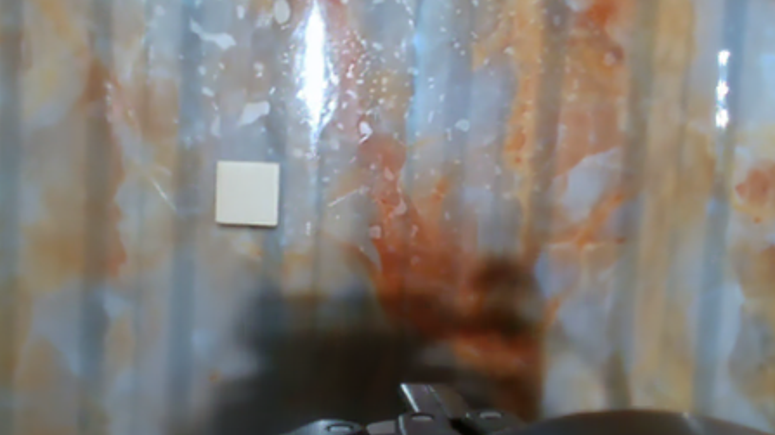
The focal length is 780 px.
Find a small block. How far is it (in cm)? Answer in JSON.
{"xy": [245, 181], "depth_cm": 37.2}
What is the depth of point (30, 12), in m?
0.394
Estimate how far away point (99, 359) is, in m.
0.406
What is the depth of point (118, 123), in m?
0.398
